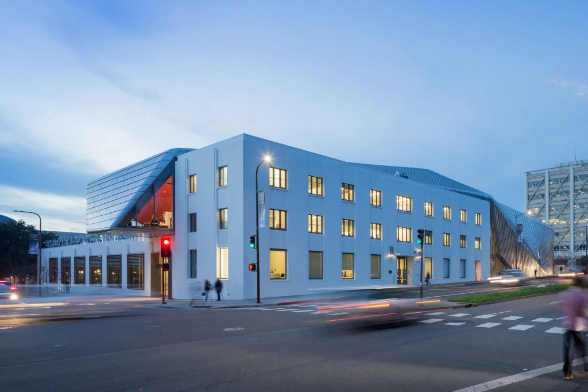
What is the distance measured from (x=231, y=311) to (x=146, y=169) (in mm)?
19974

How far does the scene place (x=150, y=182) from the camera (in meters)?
37.8

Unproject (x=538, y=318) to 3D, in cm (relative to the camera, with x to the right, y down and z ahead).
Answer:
(995, 497, 1862)

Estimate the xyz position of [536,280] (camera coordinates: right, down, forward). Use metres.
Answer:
(30.43, 10.59, 57.47)

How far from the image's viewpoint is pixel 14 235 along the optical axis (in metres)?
71.9

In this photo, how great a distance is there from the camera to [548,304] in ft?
79.9

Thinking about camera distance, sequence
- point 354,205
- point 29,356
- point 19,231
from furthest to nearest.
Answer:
point 19,231
point 354,205
point 29,356

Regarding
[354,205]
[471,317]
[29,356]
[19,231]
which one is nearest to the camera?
[29,356]

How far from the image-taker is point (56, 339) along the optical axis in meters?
14.2

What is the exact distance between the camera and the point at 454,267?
5747 centimetres

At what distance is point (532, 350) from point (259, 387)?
7.66 meters

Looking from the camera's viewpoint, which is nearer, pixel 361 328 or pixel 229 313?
pixel 361 328

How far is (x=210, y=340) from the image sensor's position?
13.6 meters

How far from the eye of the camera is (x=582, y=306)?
28.1 feet

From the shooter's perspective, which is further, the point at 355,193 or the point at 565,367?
the point at 355,193

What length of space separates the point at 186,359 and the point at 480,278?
60583mm

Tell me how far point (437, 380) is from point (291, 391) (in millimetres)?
2845

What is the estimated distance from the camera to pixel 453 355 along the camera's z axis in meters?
11.1

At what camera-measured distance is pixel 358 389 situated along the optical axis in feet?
26.2

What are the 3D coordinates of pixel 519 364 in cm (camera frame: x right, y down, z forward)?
(500, 373, 1017)

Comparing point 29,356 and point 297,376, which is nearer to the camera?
point 297,376

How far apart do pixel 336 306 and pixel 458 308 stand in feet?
24.6

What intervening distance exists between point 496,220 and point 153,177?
56.7 metres
